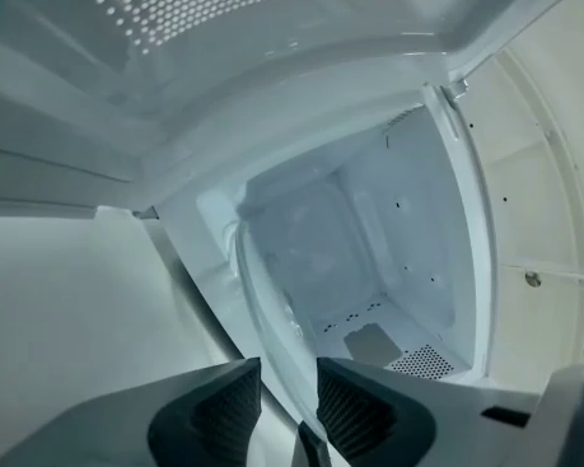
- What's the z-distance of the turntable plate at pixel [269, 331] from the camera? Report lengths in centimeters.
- Looks like 12.6 centimeters.
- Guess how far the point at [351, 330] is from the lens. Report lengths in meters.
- Depth: 0.324 meters.
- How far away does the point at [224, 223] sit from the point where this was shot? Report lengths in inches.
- I'd estimate 5.7 inches.
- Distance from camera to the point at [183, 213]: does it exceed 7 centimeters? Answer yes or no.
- yes
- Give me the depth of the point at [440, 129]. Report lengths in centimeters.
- Close to 11.6 centimeters.
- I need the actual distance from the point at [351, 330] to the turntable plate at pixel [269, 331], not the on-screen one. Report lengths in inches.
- Straight line: 10.3 inches.
